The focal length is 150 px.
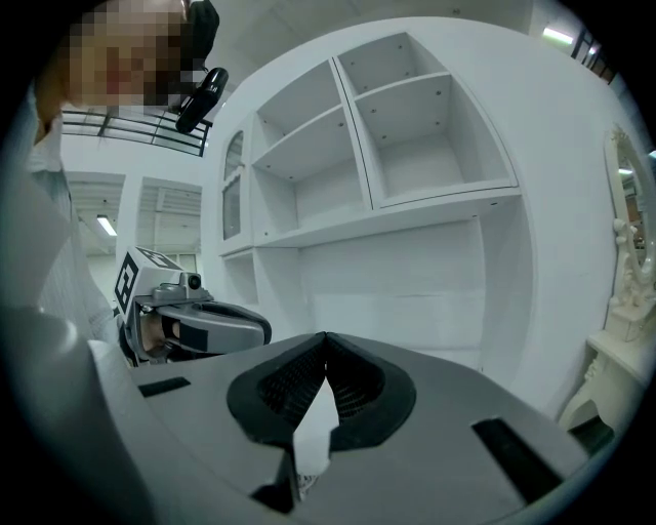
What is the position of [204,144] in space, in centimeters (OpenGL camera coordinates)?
(-190.2, 180.6, -167.8)

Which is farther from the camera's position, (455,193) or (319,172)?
(319,172)

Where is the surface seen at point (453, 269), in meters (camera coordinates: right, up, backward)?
(0.396, -0.028, -0.406)

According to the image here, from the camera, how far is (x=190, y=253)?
3283 mm

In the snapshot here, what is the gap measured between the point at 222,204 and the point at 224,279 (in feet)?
1.17

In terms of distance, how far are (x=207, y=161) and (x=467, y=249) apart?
2.67m

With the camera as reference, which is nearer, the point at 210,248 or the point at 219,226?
the point at 219,226

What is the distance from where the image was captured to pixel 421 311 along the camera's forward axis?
0.46m

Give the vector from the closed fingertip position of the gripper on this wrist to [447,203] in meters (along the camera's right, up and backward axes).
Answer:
(0.220, 0.153, -0.118)

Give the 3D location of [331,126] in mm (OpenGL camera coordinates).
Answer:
(14, 403, -382)

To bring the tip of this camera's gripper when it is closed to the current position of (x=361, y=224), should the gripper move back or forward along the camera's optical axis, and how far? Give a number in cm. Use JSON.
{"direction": "forward", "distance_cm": 24.5}

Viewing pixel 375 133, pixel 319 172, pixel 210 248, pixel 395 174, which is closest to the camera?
pixel 375 133

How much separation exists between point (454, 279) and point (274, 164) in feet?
2.50

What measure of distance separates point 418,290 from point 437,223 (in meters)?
0.23

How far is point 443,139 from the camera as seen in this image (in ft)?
1.23

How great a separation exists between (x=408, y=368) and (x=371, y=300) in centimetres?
52.1

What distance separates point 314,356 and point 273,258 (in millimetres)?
531

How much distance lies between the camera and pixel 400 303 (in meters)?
0.50

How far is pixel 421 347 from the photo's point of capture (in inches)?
17.98

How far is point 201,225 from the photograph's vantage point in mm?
1584

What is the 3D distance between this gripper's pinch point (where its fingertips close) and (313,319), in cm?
64.4

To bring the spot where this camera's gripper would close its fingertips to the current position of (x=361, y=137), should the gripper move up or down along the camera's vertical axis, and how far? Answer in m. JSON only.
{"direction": "up", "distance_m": 0.330}

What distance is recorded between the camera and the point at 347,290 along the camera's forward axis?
604mm

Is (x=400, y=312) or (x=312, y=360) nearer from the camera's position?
(x=312, y=360)

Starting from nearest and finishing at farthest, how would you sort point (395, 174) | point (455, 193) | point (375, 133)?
point (455, 193), point (375, 133), point (395, 174)

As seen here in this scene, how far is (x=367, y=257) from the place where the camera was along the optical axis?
1.825 ft

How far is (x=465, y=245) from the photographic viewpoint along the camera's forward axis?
0.38 m
